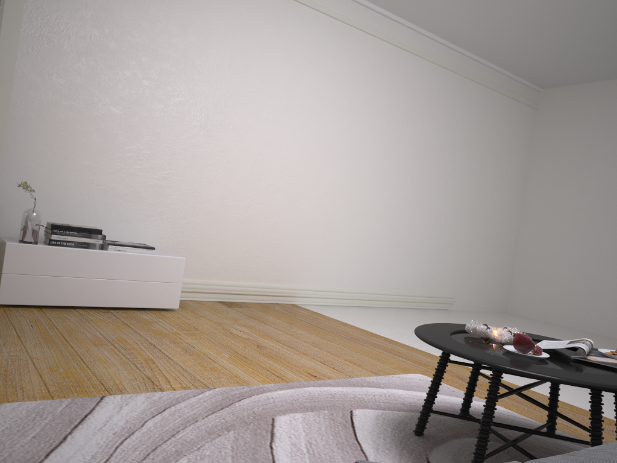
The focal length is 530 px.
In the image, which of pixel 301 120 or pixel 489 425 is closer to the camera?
pixel 489 425

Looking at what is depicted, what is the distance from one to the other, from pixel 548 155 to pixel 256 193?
4.46 m

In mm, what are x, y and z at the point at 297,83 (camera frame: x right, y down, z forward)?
(-317, -1444, 5189)

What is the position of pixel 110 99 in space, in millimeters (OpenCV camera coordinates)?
(-1718, -1036, 4181)

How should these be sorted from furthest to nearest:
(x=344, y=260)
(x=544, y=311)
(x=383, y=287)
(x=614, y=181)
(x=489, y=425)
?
(x=544, y=311)
(x=614, y=181)
(x=383, y=287)
(x=344, y=260)
(x=489, y=425)

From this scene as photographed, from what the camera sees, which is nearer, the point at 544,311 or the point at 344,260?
the point at 344,260

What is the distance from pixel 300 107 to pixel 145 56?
1.53m

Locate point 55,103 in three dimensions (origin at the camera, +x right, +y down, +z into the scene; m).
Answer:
(-2.03, -0.95, 3.95)

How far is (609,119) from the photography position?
6783mm

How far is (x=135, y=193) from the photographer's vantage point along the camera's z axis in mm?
4362

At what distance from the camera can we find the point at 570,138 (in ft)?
23.5

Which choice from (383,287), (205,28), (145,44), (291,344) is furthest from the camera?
(383,287)

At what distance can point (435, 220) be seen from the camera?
655cm

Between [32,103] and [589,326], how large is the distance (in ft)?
21.2

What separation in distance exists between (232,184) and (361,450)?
10.9ft

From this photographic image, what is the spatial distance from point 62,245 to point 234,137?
181cm

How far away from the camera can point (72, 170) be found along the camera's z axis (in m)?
4.06

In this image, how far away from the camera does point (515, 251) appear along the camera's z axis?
300 inches

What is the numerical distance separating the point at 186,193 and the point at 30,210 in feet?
4.42

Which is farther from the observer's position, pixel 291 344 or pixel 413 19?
pixel 413 19

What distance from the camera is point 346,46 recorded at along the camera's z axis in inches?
216

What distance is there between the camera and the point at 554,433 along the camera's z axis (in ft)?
7.91

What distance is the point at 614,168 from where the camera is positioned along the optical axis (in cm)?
667
